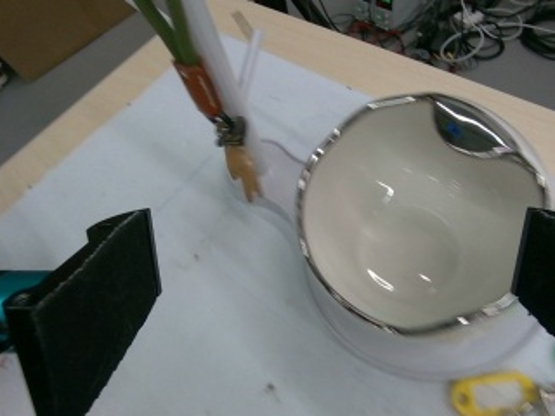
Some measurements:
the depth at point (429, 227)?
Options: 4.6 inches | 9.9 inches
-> 9.9 inches
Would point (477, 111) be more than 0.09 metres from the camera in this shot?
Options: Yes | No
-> Yes
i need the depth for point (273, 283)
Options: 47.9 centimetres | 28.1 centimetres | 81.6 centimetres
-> 28.1 centimetres
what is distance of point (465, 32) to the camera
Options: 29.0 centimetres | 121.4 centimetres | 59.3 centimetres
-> 121.4 centimetres
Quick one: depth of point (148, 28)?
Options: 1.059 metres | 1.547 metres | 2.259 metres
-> 1.547 metres
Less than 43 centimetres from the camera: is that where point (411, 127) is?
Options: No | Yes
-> Yes
